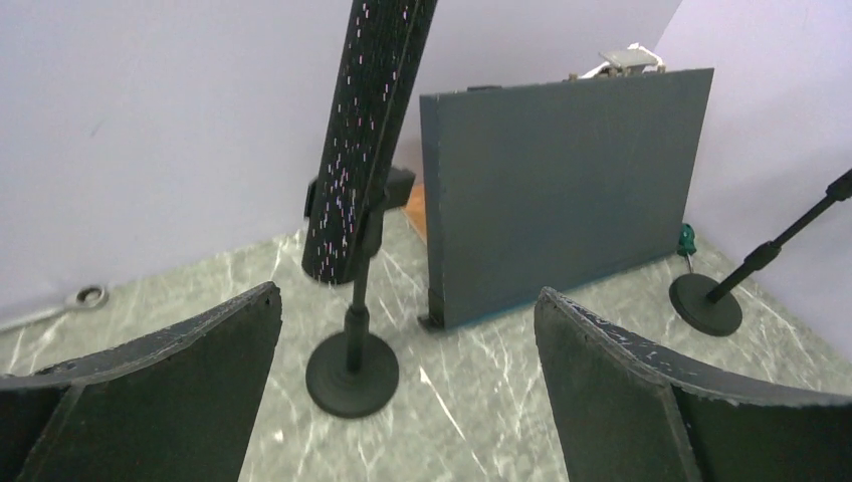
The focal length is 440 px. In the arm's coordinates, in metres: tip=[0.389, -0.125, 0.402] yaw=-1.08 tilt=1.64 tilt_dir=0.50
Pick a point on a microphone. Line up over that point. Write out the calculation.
Microphone: pixel (359, 188)
Going straight down, the gripper lands: below the picture
Gap right in the picture ≈ -0.027 m
Gap up in the picture ≈ 0.096 m
Picture right, in the arm's axes = (cos(yaw), sin(yaw)) = (cos(-1.08), sin(-1.08)) = (0.471, -0.882)
Picture up, in the arm's axes = (-sin(yaw), cos(yaw)) = (0.882, 0.471)
Move = gap right * picture right + gap up * picture up = -0.027 * (0.471, -0.882) + 0.096 * (0.882, 0.471) = (0.072, 0.069) m
Target = tip + move = (0.389, -0.125) + (0.072, 0.069) = (0.461, -0.056) m
Length of the move = sqrt(0.072^2 + 0.069^2) = 0.100 m
Lined up before moving (within 0.02 m)? 0.100 >= 0.02, so no
